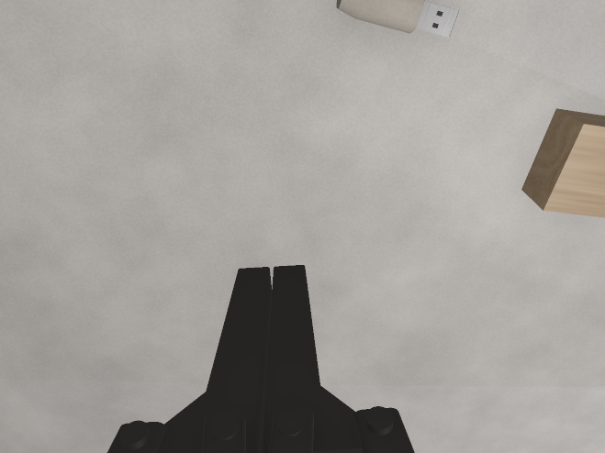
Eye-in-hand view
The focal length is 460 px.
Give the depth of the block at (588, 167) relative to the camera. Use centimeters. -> 15.9 cm.
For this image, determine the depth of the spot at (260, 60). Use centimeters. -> 15.3 cm.
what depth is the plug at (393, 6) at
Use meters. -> 0.134 m.
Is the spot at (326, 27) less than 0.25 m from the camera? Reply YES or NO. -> YES.
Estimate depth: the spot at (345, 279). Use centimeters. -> 20.2 cm.
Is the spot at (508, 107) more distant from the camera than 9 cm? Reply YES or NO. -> YES.
